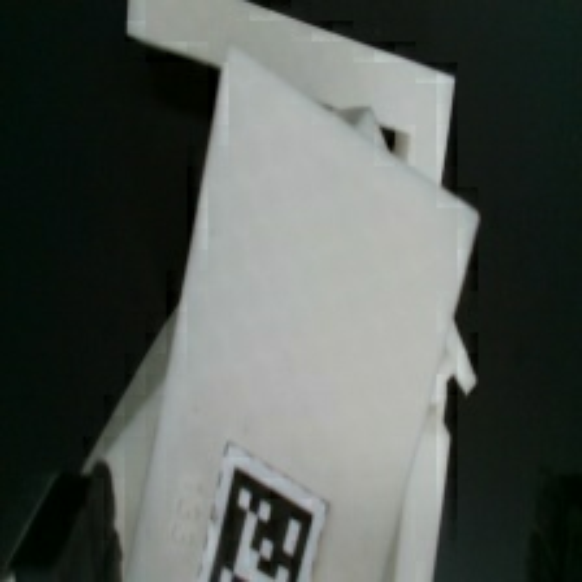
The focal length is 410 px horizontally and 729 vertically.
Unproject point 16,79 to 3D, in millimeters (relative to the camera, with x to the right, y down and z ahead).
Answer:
(-164, -69, 241)

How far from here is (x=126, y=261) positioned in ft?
0.842

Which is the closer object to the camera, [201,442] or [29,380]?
[201,442]

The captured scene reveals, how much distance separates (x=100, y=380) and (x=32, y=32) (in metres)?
0.123

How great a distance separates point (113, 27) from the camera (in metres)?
0.240

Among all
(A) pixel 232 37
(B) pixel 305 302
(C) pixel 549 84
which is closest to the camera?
(B) pixel 305 302

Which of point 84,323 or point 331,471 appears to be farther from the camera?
point 84,323

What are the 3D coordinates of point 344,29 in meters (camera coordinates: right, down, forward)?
(0.029, -0.086, 0.244)

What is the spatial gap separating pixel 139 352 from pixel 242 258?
197 mm

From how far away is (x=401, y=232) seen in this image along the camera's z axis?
0.296ft

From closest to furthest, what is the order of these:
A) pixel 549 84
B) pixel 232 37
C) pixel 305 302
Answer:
1. pixel 305 302
2. pixel 232 37
3. pixel 549 84

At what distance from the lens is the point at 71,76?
24.2cm

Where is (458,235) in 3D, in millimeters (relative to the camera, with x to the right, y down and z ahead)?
(36, -6, 91)

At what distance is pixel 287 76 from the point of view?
21.9cm

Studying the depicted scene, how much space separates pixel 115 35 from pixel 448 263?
0.718 ft

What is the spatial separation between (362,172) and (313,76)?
0.140 m

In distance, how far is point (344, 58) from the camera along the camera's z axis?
0.717 feet

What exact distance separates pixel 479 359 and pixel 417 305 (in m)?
0.204

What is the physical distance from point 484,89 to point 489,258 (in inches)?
2.34

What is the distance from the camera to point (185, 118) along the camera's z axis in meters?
0.248

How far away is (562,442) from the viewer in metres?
0.280

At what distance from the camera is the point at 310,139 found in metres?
0.087

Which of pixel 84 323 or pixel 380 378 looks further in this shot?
pixel 84 323
